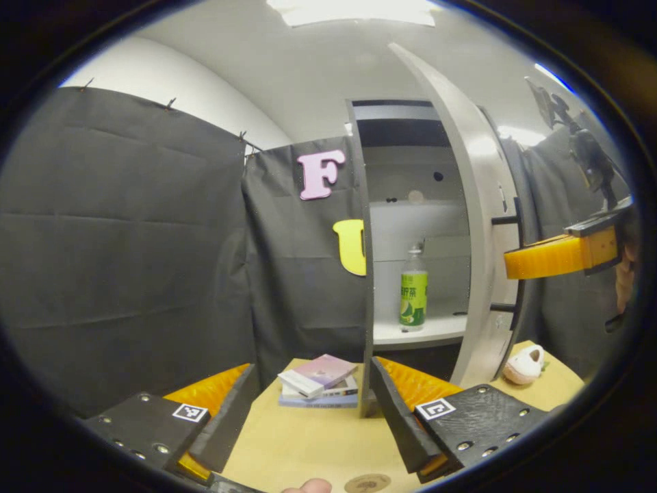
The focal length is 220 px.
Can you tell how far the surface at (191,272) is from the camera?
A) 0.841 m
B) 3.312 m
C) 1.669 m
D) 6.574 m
A
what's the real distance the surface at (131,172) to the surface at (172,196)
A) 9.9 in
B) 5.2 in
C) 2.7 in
A
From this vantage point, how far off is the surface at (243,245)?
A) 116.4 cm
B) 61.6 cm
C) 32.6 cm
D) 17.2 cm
A
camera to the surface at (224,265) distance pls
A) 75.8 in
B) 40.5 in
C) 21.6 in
B
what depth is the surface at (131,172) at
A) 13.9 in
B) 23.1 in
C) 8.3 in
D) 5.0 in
B
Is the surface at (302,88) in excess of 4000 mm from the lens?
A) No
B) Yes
A
